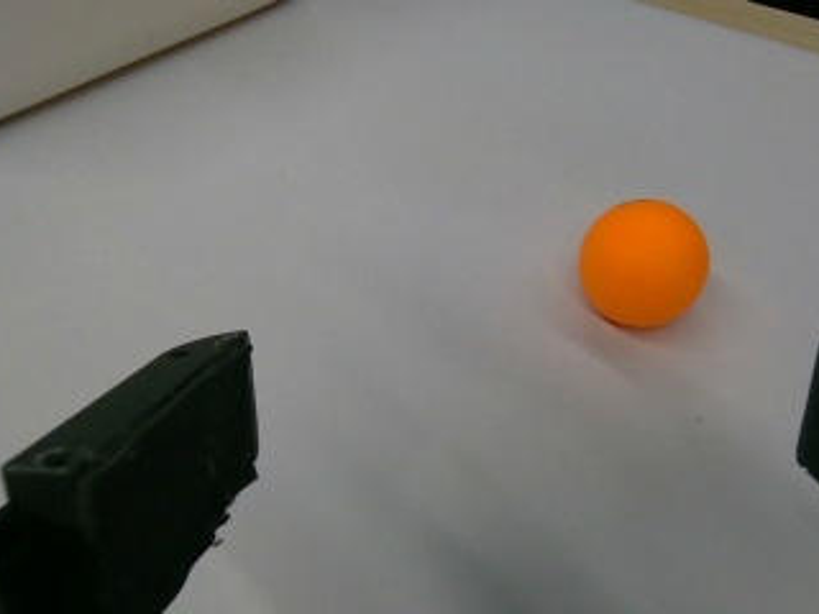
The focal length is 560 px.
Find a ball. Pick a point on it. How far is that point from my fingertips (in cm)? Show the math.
Where the fingertips would meet: at (514, 339), depth ≈ 11.2 cm
Ball: at (641, 262), depth ≈ 16.5 cm
Ahead = object depth − fingertip depth = 16.5 − 11.2 = 5.3 cm
Right of the fingertips ≈ 4.2 cm
Down from the fingertips ≈ -2.0 cm
Total distance = √(ahead² + right² + down²) = √(5.3² + 4.2² + (-2.0)²) = 7.1 cm
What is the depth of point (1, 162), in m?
0.249
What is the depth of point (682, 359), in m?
0.175
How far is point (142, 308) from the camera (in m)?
0.195
